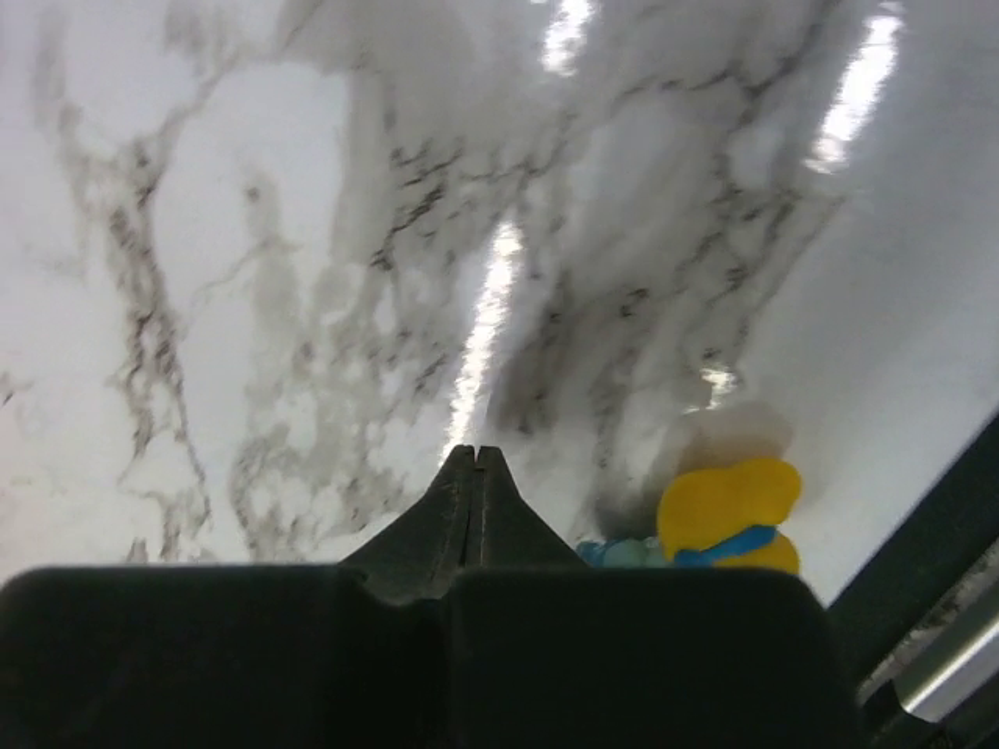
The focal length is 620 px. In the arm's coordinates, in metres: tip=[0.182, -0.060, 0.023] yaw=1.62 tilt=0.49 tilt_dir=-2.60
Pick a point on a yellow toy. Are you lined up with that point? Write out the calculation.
Yellow toy: pixel (720, 515)
Spot straight below the gripper: (493, 430)
Gap right in the image ≈ 0.056 m
Gap up in the image ≈ -0.003 m
Image right, in the arm's axes = (cos(yaw), sin(yaw)) = (cos(1.62), sin(1.62)) = (-0.049, 0.999)
Image up, in the arm's axes = (-sin(yaw), cos(yaw)) = (-0.999, -0.049)
Move = gap right · image right + gap up · image up = 0.056 · (-0.049, 0.999) + (-0.003) · (-0.999, -0.049) = (0.000, 0.056) m
Goal = tip + move = (0.182, -0.060) + (0.000, 0.056) = (0.182, -0.004) m
Length of the move = √(0.000² + 0.056²) = 0.056 m
Lined up (within 0.02 m)? 0.056 ≥ 0.02, so no
